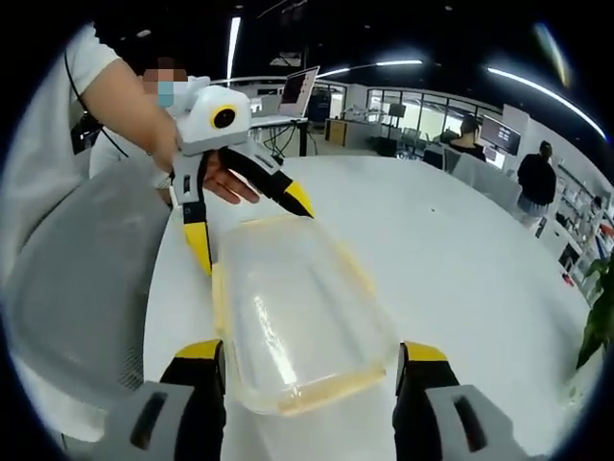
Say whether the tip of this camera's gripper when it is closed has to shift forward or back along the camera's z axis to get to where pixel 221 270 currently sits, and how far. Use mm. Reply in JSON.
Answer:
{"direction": "forward", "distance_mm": 31}

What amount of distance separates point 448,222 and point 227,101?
1.643ft

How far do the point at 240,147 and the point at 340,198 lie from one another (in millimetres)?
285

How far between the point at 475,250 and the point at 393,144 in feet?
16.537

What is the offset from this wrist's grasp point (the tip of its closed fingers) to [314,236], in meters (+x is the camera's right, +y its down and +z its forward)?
(-0.005, -0.065, 0.085)

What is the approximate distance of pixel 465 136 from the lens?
4.062 ft

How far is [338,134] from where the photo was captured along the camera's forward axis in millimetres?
4653

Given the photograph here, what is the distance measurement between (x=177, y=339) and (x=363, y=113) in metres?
6.055

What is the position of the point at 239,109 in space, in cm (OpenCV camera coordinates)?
(-6.8, -13.3, 15.8)

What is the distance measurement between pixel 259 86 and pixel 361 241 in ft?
21.754

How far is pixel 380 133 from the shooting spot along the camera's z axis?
182.03 inches

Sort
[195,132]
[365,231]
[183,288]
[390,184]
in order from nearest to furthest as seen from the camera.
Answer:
[195,132]
[183,288]
[365,231]
[390,184]

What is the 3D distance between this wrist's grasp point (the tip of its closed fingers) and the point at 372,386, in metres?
0.092

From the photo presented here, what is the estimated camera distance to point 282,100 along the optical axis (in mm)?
832

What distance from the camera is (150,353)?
0.144 meters

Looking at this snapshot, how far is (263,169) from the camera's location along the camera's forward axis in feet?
0.713

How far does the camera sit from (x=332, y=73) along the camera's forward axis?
15.257ft

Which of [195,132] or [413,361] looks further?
[195,132]

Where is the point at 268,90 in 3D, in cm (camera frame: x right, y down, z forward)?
(-122.1, -472.0, 474.0)

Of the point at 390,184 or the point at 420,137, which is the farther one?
the point at 420,137

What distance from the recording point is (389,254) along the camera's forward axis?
0.984 feet

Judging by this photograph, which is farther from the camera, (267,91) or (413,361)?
(267,91)

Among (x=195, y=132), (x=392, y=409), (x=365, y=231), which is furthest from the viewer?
(x=365, y=231)

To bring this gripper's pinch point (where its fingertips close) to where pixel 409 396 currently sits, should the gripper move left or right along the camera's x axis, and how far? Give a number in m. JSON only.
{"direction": "right", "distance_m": 0.032}

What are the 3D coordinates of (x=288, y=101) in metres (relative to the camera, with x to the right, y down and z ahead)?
(-0.094, -0.680, 0.772)

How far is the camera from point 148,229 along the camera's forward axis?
0.988 feet

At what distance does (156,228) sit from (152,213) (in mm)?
34
